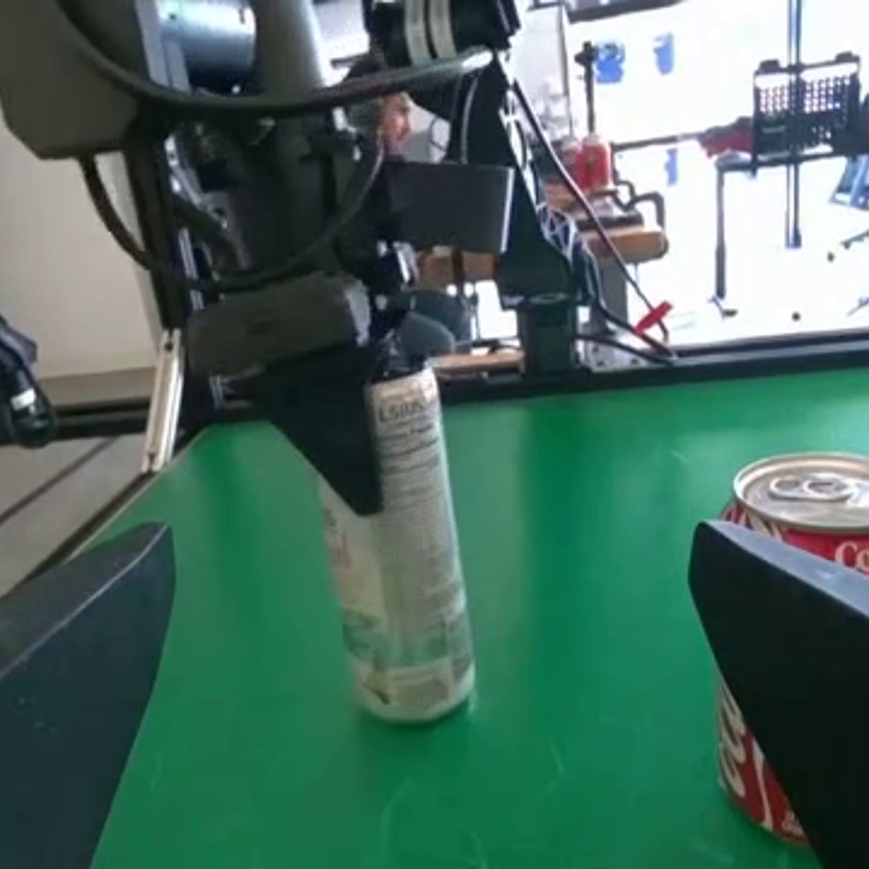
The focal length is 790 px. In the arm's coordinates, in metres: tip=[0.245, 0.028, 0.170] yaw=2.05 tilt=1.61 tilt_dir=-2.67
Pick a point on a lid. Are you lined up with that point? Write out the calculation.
Lid: at (812, 491)
Spot straight below the gripper: below the picture
Gap right in the picture ≈ 0.110 m
Gap up in the picture ≈ 0.114 m
Picture right, in the arm's axes = (cos(yaw), sin(yaw)) = (cos(2.05), sin(2.05)) = (-0.461, 0.887)
Picture up, in the arm's axes = (-sin(yaw), cos(yaw)) = (-0.887, -0.461)
Move = gap right · picture right + gap up · picture up = 0.110 · (-0.461, 0.887) + 0.114 · (-0.887, -0.461) = (-0.152, 0.045) m
Target = tip + move = (0.245, 0.028) + (-0.152, 0.045) = (0.093, 0.073) m
Distance to move = √((-0.152)² + 0.045²) = 0.159 m
Lined up (within 0.02 m)? 0.159 ≥ 0.02, so no
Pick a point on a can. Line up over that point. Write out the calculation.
Can: at (394, 558)
Spot straight below the gripper: below the picture
Gap right in the picture ≈ -0.018 m
Gap up in the picture ≈ 0.192 m
Picture right, in the arm's axes = (cos(yaw), sin(yaw)) = (cos(2.05), sin(2.05)) = (-0.461, 0.887)
Picture up, in the arm's axes = (-sin(yaw), cos(yaw)) = (-0.887, -0.461)
Move = gap right · picture right + gap up · picture up = -0.018 · (-0.461, 0.887) + 0.192 · (-0.887, -0.461) = (-0.162, -0.104) m
Target = tip + move = (0.245, 0.028) + (-0.162, -0.104) = (0.083, -0.076) m
Distance to move = √((-0.162)² + (-0.104)²) = 0.193 m
Lined up already (within 0.02 m)? 0.193 ≥ 0.02, so no
